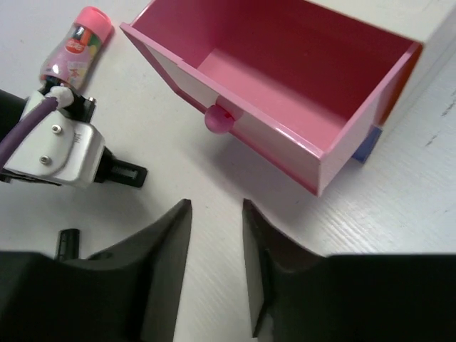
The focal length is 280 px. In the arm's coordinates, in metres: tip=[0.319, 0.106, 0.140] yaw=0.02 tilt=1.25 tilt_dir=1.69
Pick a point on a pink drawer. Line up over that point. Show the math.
Pink drawer: at (300, 78)
Going straight down, the gripper lands at: (258, 236)
Offset right in the picture ~ 0.050 m
Offset up in the picture ~ 0.099 m
Picture right, in the arm's axes = (cos(yaw), sin(yaw)) = (cos(0.02), sin(0.02)) = (1.000, 0.020)
Picture up, in the arm's axes = (-sin(yaw), cos(yaw)) = (-0.020, 1.000)
Move = offset right * picture right + offset up * picture up = 0.050 * (1.000, 0.020) + 0.099 * (-0.020, 1.000) = (0.048, 0.100) m
New position = tip + move = (0.319, 0.106) + (0.048, 0.100) = (0.367, 0.206) m
Length of the move = sqrt(0.048**2 + 0.100**2) = 0.111 m
Lined up before the move (within 0.02 m)? 0.111 >= 0.02, so no
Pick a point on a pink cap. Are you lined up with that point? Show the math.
Pink cap: at (90, 18)
Going straight down, the gripper lands at: (258, 236)
Offset right in the picture ~ -0.218 m
Offset up in the picture ~ 0.294 m
Picture right, in the arm's axes = (cos(yaw), sin(yaw)) = (cos(0.02), sin(0.02)) = (1.000, 0.020)
Picture up, in the arm's axes = (-sin(yaw), cos(yaw)) = (-0.020, 1.000)
Move = offset right * picture right + offset up * picture up = -0.218 * (1.000, 0.020) + 0.294 * (-0.020, 1.000) = (-0.224, 0.290) m
New position = tip + move = (0.319, 0.106) + (-0.224, 0.290) = (0.095, 0.396) m
Length of the move = sqrt((-0.224)**2 + 0.290**2) = 0.366 m
Lined up (within 0.02 m)? 0.366 >= 0.02, so no
